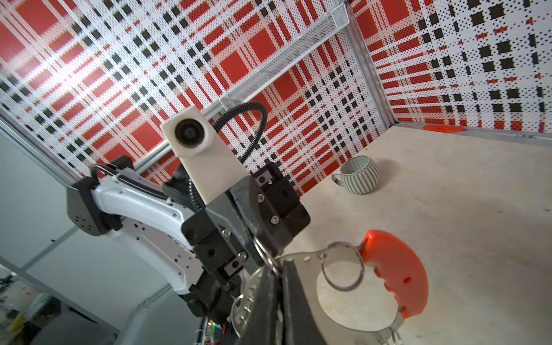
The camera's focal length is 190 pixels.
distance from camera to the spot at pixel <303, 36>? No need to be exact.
63 centimetres
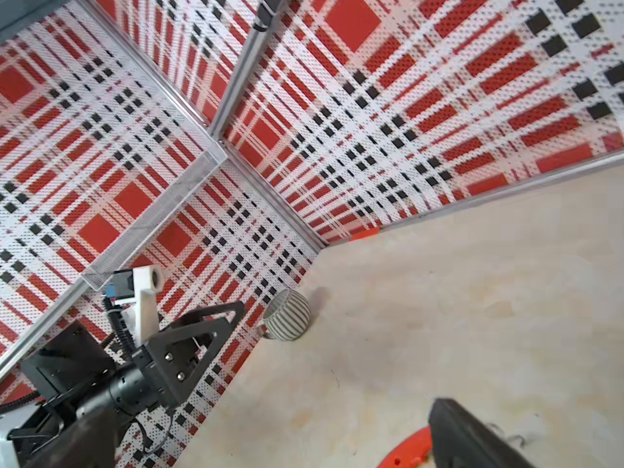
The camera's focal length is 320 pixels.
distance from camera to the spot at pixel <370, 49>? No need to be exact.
54 centimetres
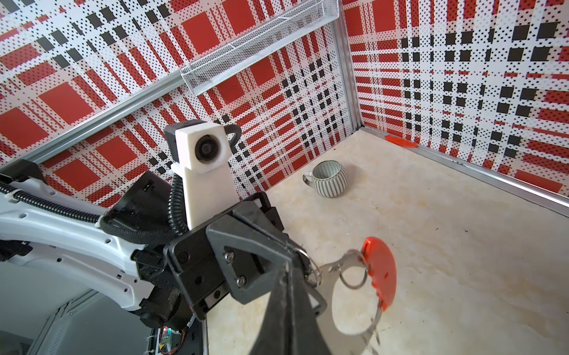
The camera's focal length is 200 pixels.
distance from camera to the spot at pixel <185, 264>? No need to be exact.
15 centimetres
